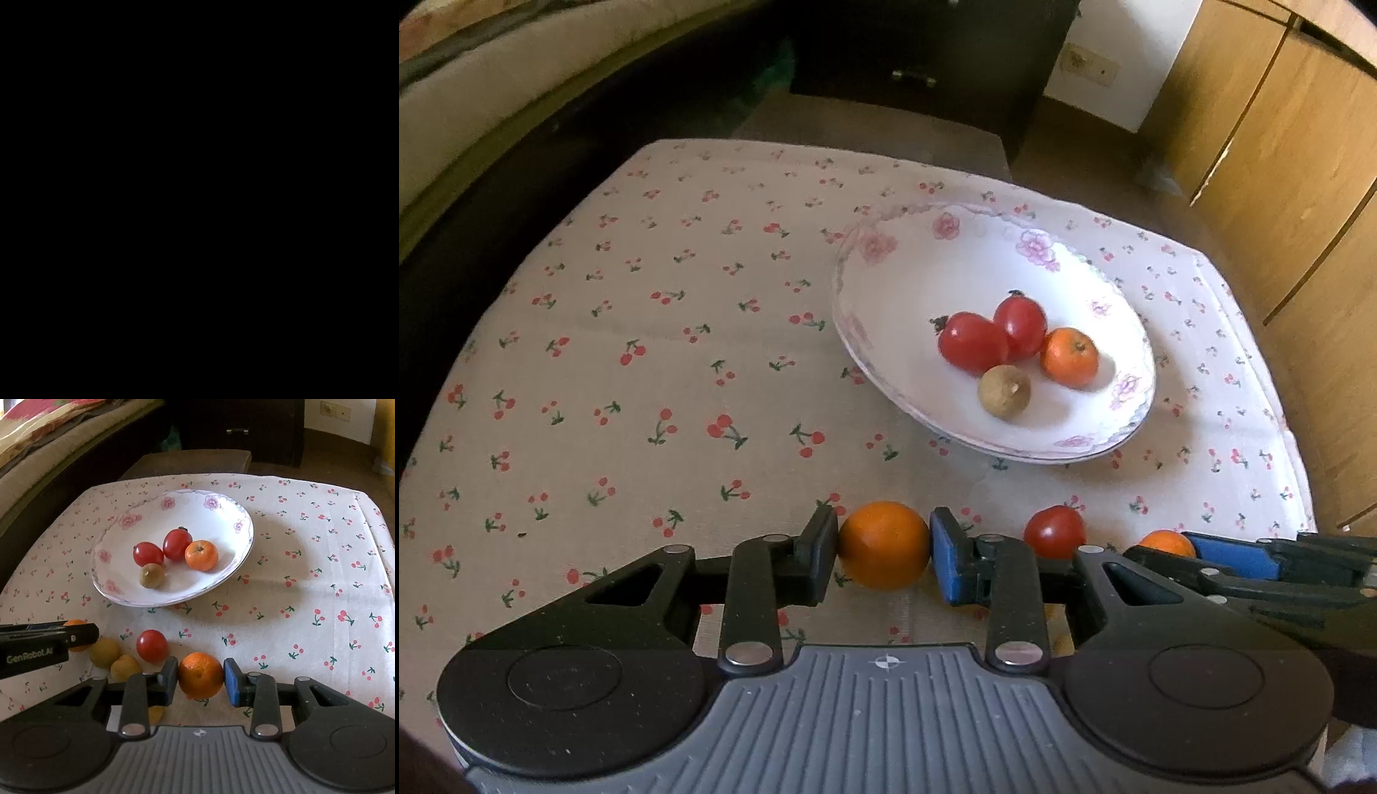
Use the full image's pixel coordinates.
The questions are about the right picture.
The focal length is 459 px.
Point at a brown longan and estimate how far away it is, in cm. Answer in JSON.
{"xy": [1003, 392], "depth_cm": 20.4}
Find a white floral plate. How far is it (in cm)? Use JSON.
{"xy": [1121, 427], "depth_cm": 20.3}
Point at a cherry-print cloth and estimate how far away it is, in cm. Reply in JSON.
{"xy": [643, 379], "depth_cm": 20.2}
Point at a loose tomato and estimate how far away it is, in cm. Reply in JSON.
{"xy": [1055, 531], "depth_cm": 18.0}
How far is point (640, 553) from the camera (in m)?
0.161
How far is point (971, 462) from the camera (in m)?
0.216
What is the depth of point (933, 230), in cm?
27.5
